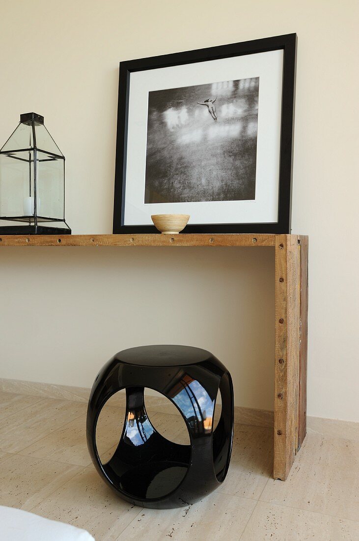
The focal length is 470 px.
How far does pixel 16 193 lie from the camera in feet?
6.69

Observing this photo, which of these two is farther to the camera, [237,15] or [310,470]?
[237,15]

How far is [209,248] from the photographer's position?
2.07m

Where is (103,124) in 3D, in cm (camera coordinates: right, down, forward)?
(-36, -69, 221)

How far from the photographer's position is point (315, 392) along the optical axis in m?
1.90

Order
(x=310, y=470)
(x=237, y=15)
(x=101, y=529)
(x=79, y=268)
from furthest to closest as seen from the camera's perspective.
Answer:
(x=79, y=268) > (x=237, y=15) > (x=310, y=470) > (x=101, y=529)

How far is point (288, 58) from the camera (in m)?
1.83

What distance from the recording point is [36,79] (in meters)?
2.35

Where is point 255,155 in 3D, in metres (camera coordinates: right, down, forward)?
(0.30, -0.46, 1.88)

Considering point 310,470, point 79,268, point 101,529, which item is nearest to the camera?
point 101,529

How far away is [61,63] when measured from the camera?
229 cm

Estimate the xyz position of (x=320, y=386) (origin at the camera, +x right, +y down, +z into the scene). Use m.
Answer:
(0.57, 0.47, 1.89)

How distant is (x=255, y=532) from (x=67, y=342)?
4.57 ft

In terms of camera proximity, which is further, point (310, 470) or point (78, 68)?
point (78, 68)

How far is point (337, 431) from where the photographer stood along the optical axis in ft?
6.13

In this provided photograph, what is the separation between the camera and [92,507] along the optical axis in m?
1.35

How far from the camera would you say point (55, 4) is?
2.31 m

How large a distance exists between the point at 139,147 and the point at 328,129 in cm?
80

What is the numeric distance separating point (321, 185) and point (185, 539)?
133 centimetres

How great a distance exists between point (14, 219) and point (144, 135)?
26.7 inches

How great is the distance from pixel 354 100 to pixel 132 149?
3.08 feet

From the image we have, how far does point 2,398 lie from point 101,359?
1.85 feet

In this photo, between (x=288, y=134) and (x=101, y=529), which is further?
(x=288, y=134)
